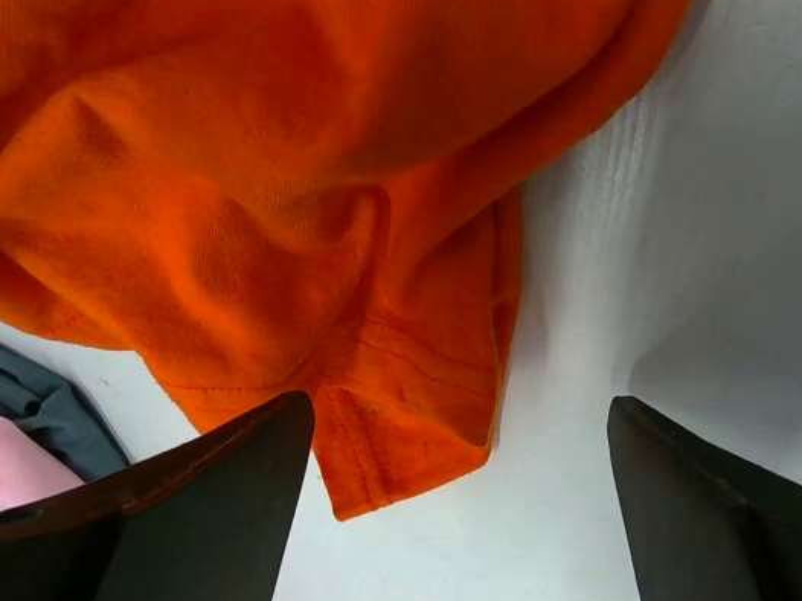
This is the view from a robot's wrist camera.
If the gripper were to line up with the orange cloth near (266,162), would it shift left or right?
Left

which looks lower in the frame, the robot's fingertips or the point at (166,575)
The point at (166,575)

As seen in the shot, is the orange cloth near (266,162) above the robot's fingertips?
Yes

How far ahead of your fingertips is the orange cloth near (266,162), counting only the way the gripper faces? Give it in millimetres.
5 millimetres

